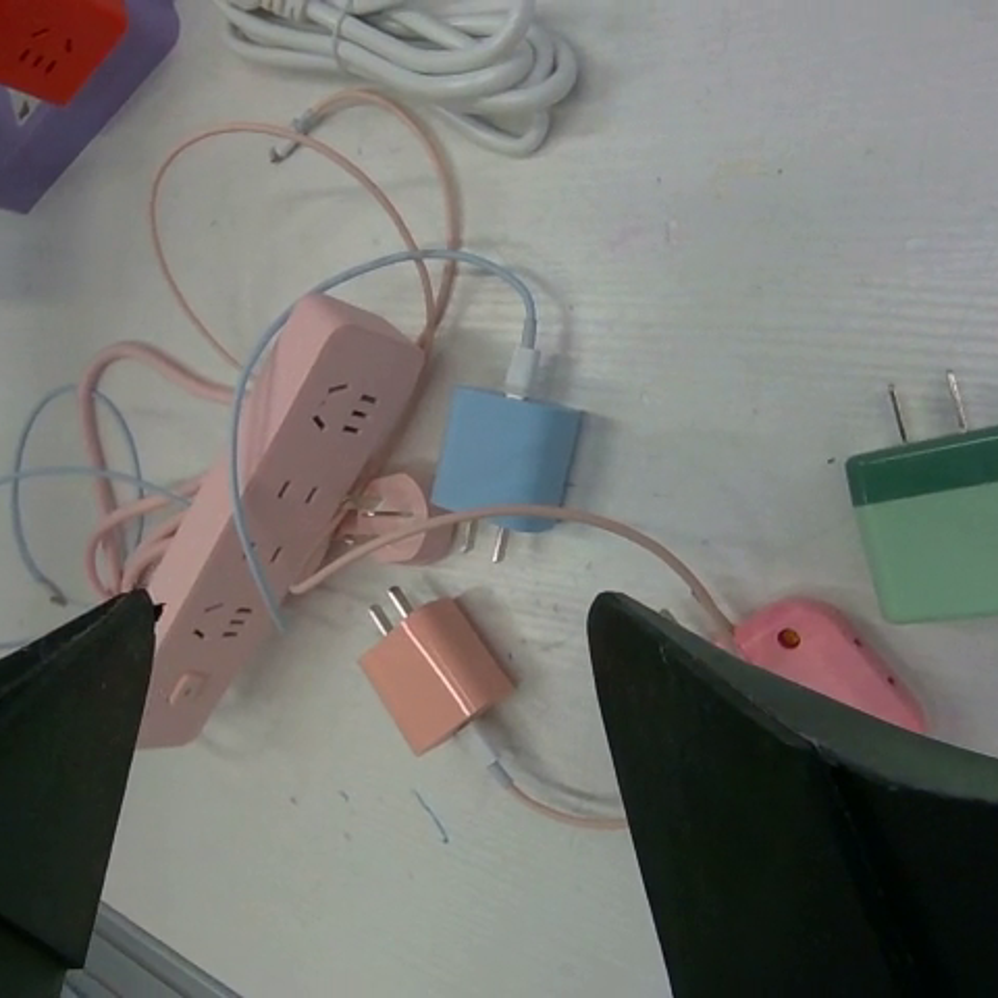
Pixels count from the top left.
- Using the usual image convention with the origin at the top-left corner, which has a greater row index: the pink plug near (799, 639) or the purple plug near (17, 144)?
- the pink plug
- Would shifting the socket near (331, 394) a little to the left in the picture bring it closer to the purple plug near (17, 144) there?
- yes
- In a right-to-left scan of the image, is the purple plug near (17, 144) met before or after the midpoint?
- after
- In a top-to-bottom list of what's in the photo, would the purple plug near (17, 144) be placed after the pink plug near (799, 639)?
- no
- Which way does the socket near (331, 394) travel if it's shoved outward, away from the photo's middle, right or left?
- left
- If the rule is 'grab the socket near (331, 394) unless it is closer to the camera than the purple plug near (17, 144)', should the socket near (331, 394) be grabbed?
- no
